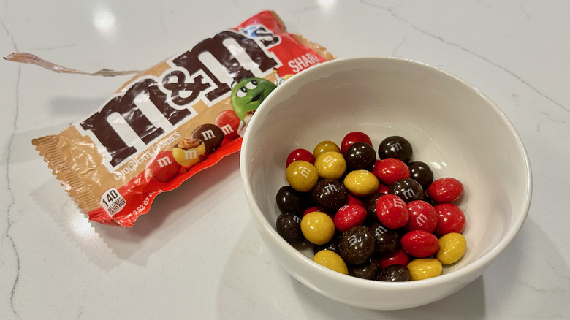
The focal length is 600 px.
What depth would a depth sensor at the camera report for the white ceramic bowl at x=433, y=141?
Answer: 11.3 in
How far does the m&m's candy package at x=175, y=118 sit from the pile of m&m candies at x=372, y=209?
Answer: 4.4 in
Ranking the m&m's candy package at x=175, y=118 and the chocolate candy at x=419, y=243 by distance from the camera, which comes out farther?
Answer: The m&m's candy package
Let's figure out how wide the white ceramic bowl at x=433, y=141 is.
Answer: 4.4 in
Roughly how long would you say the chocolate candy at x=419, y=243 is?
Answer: 0.6 in
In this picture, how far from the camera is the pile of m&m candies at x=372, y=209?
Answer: 10.0 in
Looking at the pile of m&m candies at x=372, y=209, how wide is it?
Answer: 3.1 in
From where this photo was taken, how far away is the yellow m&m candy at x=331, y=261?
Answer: 9.3 in
